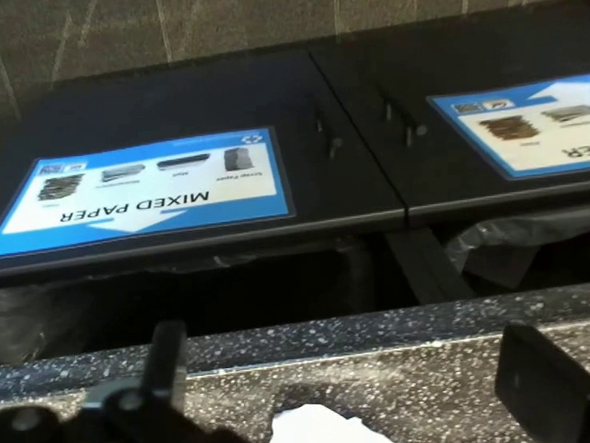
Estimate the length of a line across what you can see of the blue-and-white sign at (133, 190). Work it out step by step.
Real size ~ 28.2 cm
Opposite edges: (8, 209), (280, 169)
Size in pixels = sqrt((280 - 8)**2 + (209 - 169)**2) = 275 px
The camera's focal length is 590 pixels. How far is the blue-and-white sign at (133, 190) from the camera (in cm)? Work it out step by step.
Depth = focal length * real size / size in pixels = 590 * 28.2 / 275 = 60.5 cm
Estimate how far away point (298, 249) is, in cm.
53.1
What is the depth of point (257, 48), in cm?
106.8
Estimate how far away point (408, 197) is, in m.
0.504
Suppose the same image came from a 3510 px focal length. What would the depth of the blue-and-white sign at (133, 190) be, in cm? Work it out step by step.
Depth = focal length * real size / size in pixels = 3510 * 28.2 / 275 = 359.9 cm
